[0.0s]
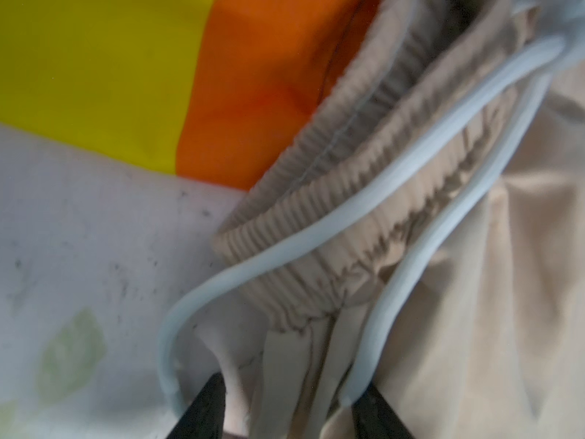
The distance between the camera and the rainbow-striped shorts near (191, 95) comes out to 6.6 cm.
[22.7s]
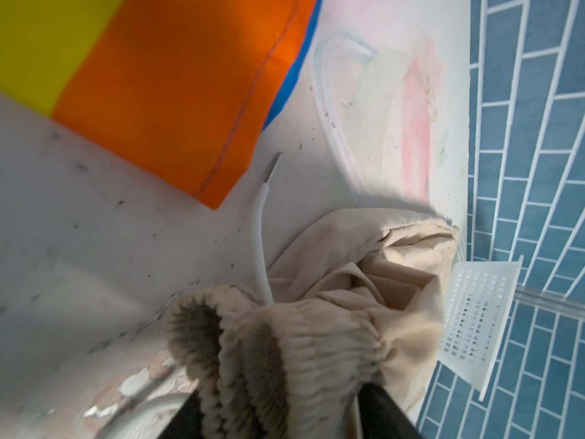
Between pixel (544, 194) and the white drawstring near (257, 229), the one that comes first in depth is the white drawstring near (257, 229).
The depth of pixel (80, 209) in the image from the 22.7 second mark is 7.5 cm.
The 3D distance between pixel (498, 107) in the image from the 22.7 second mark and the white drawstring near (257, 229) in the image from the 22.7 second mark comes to 47.1 cm.
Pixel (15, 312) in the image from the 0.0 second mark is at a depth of 6.9 cm.
